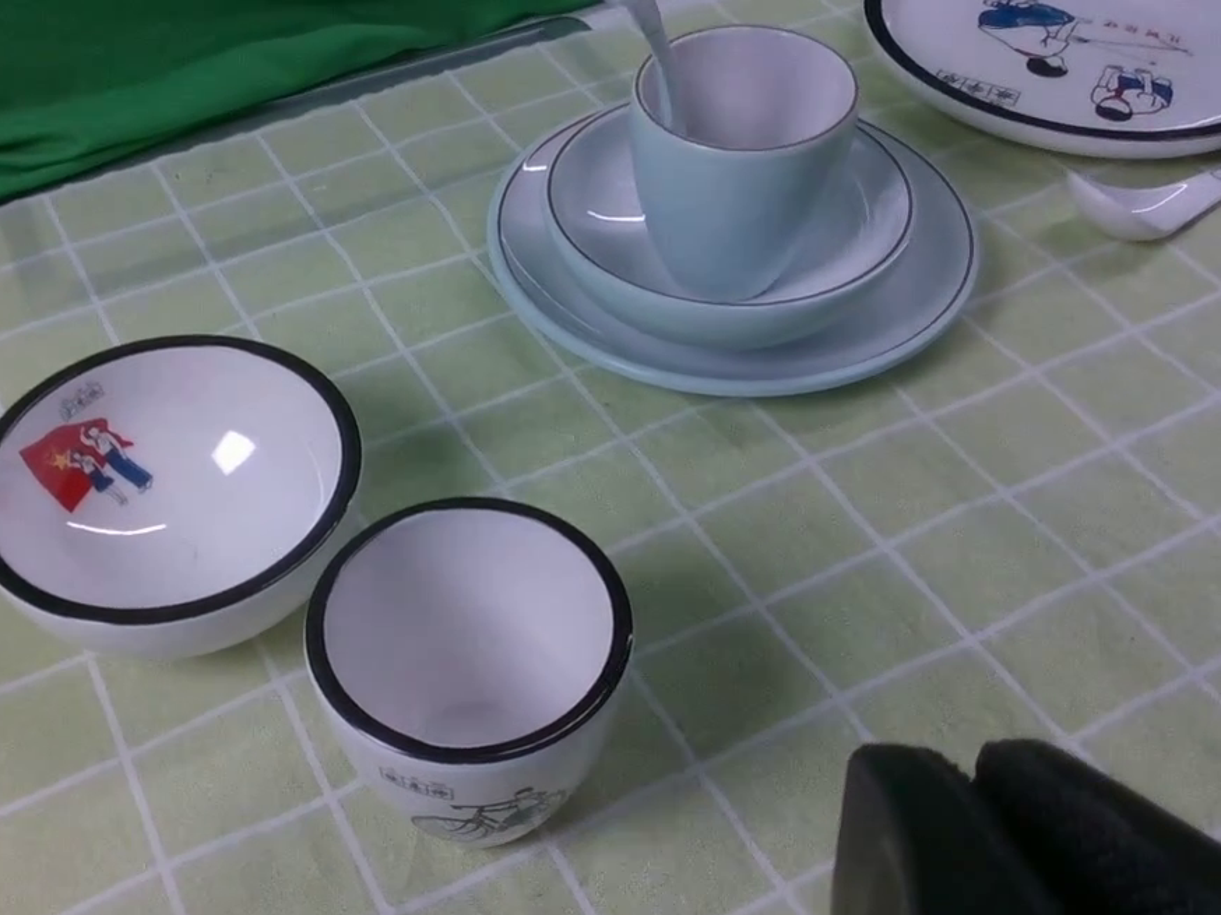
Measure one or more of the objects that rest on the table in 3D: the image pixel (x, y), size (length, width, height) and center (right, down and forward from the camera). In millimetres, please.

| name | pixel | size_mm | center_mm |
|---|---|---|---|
| white bowl with black rim | [468, 658] | [74, 73, 75] | [-35, 63, 315] |

